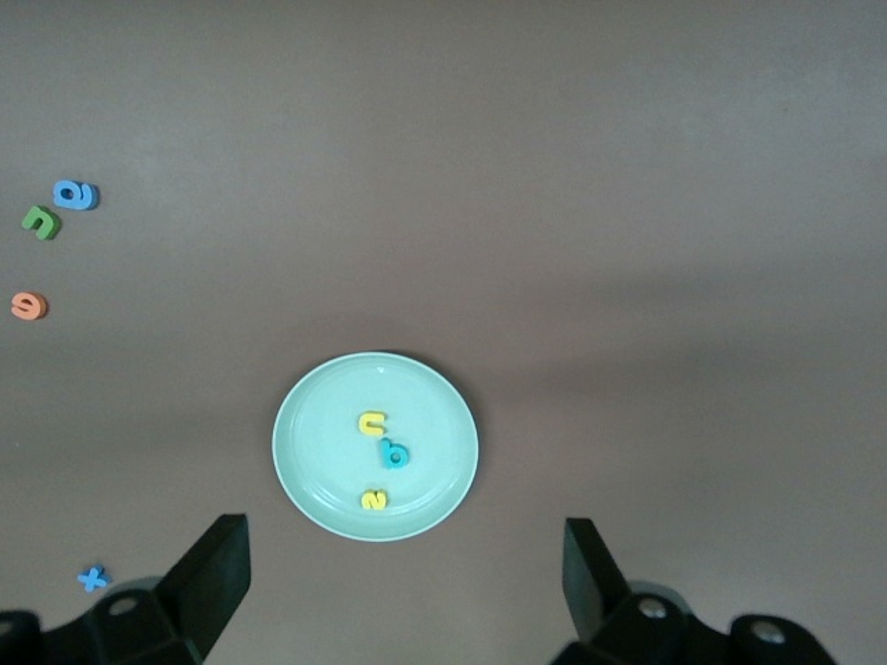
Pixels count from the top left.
**Question:** If the gripper were to line up with the green plate at pixel 300,446, would it shift left or right?
**Answer:** Left.

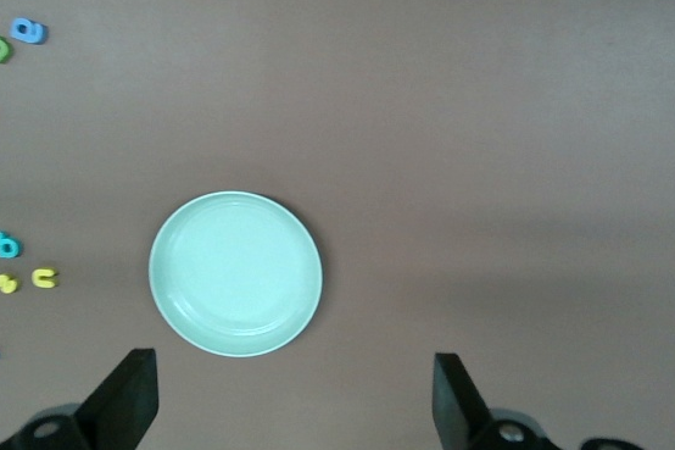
**Question:** If the gripper were to line up with the green plate at pixel 235,275, would it shift left or right?
**Answer:** Left.

